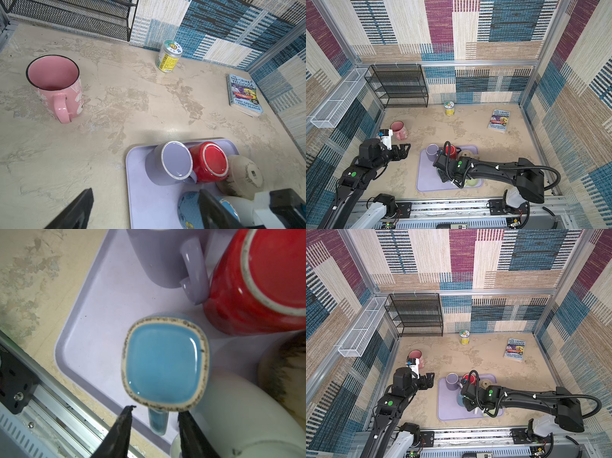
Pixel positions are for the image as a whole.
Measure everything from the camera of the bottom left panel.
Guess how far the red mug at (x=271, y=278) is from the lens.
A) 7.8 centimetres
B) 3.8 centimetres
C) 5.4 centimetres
A)
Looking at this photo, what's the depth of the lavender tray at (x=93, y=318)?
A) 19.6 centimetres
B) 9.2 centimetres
A)
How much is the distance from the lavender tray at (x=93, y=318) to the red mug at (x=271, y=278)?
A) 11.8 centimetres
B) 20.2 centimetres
B)
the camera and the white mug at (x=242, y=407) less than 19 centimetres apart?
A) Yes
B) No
A)
